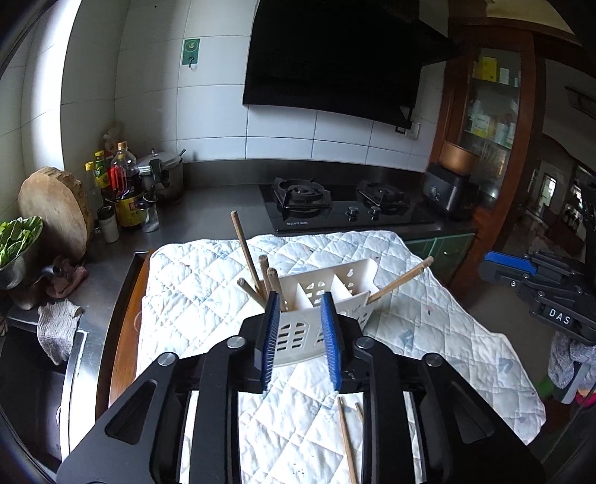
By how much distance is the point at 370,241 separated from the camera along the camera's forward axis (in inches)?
26.73

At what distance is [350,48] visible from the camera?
74.3 centimetres

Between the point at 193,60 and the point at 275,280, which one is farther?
the point at 193,60

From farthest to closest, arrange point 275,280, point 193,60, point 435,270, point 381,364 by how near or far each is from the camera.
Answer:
1. point 435,270
2. point 193,60
3. point 275,280
4. point 381,364

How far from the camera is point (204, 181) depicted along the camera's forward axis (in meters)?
0.978

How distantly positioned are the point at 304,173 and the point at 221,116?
493 mm

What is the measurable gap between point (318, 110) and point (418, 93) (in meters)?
0.670

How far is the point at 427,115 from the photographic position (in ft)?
3.692

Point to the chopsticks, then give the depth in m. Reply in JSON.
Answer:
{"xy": [244, 248], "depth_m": 0.263}

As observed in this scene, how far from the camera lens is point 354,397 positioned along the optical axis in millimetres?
287

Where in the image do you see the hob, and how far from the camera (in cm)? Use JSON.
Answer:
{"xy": [346, 216], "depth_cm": 88.4}

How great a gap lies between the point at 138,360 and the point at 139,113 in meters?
0.994

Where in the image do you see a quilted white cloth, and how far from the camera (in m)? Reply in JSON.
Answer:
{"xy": [209, 276], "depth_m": 0.485}

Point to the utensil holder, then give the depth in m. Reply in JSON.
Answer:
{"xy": [301, 318], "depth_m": 0.269}

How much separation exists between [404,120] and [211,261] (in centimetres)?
117.9

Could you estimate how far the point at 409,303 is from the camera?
0.473m

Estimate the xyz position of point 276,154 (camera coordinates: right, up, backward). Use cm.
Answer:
(-11.7, 41.6, -104.9)

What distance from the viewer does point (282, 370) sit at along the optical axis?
1.057 feet

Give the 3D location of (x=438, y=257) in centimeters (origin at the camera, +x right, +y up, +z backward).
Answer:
(68.2, -8.4, -99.3)

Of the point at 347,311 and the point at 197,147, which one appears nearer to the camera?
the point at 347,311

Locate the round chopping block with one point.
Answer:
(52, 209)

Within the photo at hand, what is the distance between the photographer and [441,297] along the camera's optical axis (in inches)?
19.34
